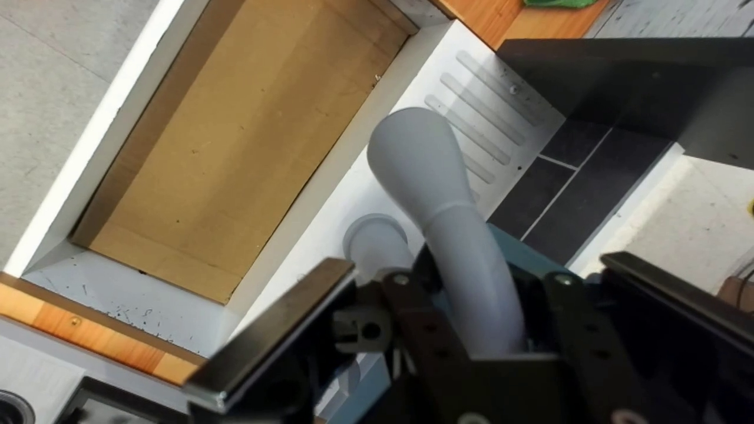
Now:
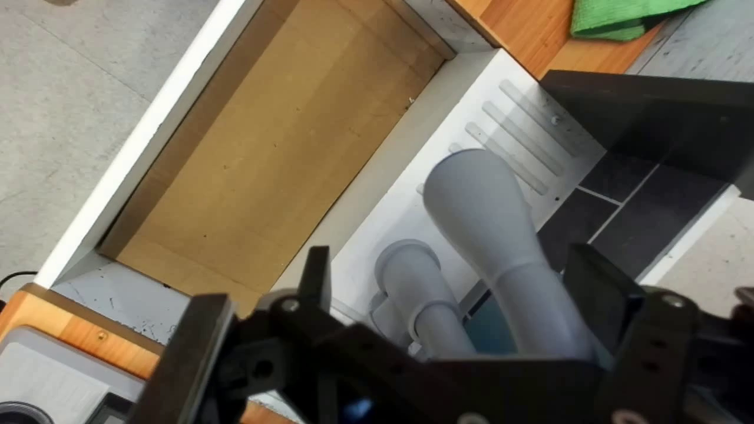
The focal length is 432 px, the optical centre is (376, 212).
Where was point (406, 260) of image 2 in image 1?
[370, 232]
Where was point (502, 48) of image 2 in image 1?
[457, 19]
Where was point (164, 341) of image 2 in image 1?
[139, 324]
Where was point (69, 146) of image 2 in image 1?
[47, 141]
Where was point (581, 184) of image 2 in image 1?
[542, 152]
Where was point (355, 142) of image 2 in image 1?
[323, 122]
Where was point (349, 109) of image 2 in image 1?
[315, 88]
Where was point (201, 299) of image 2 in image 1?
on the gripper
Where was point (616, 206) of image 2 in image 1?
[573, 171]
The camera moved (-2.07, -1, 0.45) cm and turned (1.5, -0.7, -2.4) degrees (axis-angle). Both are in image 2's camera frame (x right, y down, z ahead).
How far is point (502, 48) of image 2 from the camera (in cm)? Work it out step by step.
In image 1: (457, 19)
Lens distortion: small
With the camera's turn undone = (457, 19) rotated by (-1.5, 0.7, 2.4) degrees = (469, 36)
Shift in x = 469 - 502 = -33 px
Pixels from centre = 469 - 376 = 93 px
Depth = (focal length * move right - pixels from centre * move ahead) / shift = (432 * (-2.07) - 93 * 0.45) / (-33) = (-894.24 - 41.85) / (-33) = -936.09 / (-33) = 28.4 cm
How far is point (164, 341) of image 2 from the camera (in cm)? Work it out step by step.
In image 1: (139, 324)
Lens distortion: small
With the camera's turn undone = (139, 324) rotated by (-1.5, 0.7, 2.4) degrees = (140, 325)
Shift in x = 140 - 164 = -24 px
Pixels from centre = 140 - 376 = -236 px
Depth = (focal length * move right - pixels from centre * move ahead) / shift = (432 * (-2.07) - (-236) * 0.45) / (-24) = (-894.24 - (-106.2)) / (-24) = -788.04 / (-24) = 32.8 cm
